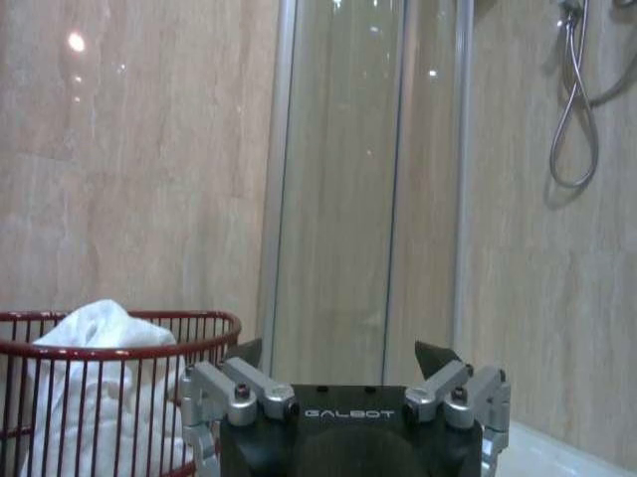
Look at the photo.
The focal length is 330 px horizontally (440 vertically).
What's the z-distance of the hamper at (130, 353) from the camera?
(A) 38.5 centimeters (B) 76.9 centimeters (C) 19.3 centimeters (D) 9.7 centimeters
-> (A) 38.5 centimeters
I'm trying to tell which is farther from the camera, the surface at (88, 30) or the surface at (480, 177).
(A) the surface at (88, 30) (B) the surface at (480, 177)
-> (B) the surface at (480, 177)
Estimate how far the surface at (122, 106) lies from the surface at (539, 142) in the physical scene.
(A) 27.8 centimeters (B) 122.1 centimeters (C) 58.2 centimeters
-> (B) 122.1 centimeters
